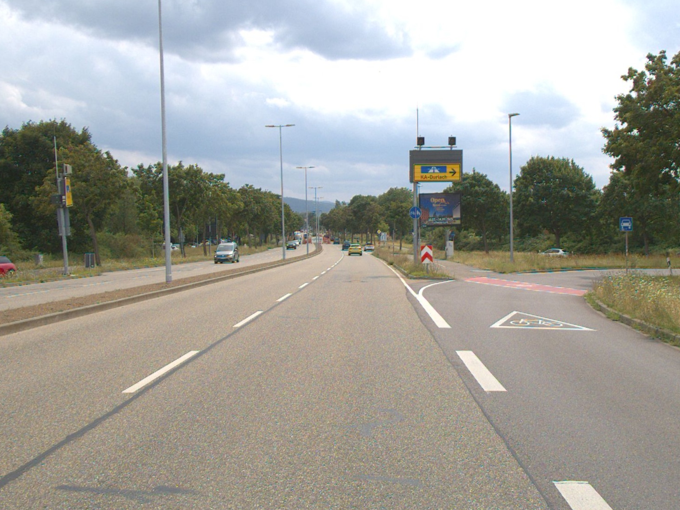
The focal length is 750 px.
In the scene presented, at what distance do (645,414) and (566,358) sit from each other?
342 cm

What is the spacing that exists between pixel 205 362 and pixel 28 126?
66.1m

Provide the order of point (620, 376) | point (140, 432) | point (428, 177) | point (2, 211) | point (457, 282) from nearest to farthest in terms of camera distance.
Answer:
point (140, 432)
point (620, 376)
point (457, 282)
point (428, 177)
point (2, 211)

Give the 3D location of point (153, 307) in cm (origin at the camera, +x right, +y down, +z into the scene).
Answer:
(-434, 117, 1757)

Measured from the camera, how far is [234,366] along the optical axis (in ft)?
30.6

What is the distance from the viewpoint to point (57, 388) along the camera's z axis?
26.1ft

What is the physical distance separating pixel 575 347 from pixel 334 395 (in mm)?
5065

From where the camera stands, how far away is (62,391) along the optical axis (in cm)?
778

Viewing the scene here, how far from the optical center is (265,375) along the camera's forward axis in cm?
873

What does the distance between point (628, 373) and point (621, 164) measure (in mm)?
34983

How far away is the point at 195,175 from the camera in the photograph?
8029 centimetres

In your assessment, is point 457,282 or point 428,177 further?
point 428,177

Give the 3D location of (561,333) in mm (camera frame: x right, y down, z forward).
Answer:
(3888, 1313, 13028)

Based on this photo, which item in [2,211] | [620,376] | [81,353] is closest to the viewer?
[620,376]

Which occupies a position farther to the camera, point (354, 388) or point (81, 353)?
point (81, 353)

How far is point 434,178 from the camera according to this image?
36.6 metres

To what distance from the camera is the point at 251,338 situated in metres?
12.0

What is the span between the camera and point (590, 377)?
861cm

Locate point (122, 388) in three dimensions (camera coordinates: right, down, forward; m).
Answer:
(-2.28, 1.33, 7.94)

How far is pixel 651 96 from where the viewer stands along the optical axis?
35.9m

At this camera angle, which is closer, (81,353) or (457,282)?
(81,353)

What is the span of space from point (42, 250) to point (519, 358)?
201ft

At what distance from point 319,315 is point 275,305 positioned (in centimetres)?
281
